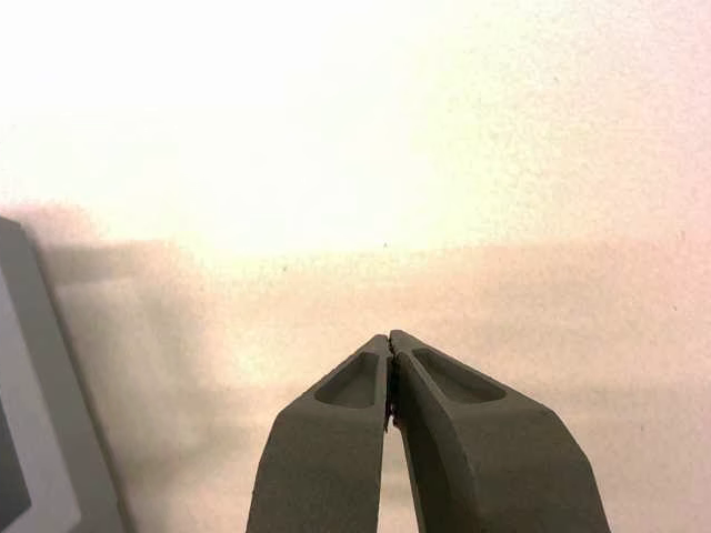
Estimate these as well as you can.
**Given 60 centimetres, is pixel (672, 188) nearer the camera than that?**
yep

**So how far away from us is pixel (378, 250) in this picture (cm)? Number only.**
25.2

**Is pixel (11, 231) or is pixel (239, 315) the farther one from the camera?**
pixel (239, 315)

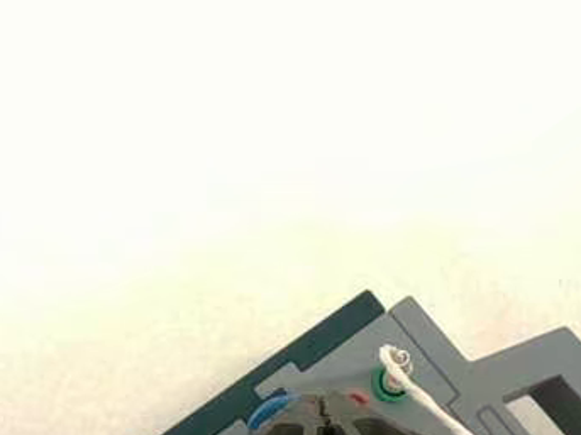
**Given 90 centimetres, is pixel (199, 110) nearer the camera than that?**
yep

**So how far away from us is pixel (422, 246) in this picture (cm)? Number only.**
35.7

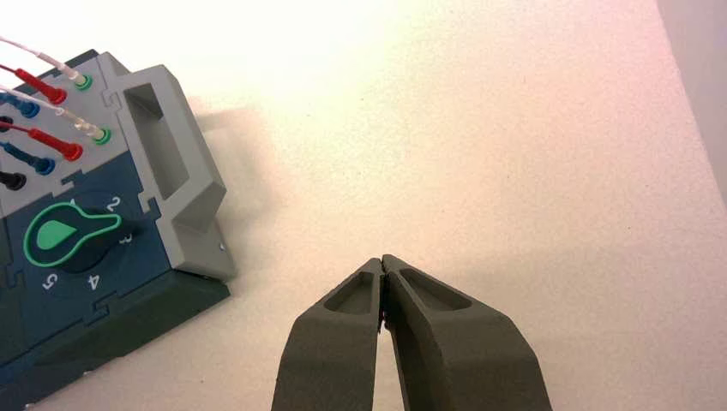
**Given 20 centimetres, is pixel (343, 44) nearer the camera than that?**
nope

**So how far away from us is pixel (21, 122) in this picture (cm)? Number only.**
27.4

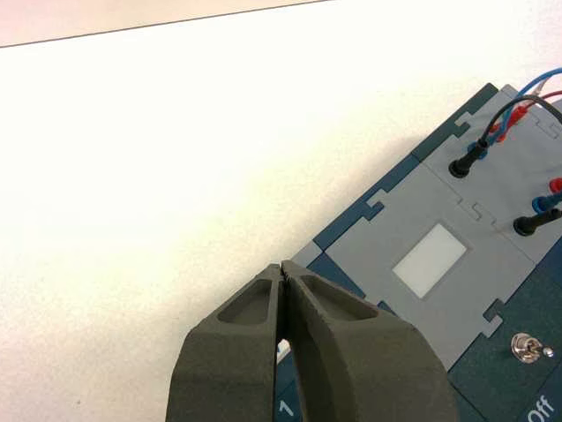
**Given 13 centimetres, is pixel (461, 214) nearer the camera than that?**
nope

**So how far away from us is pixel (365, 160) in this picture (cm)? Number only.**
36.6

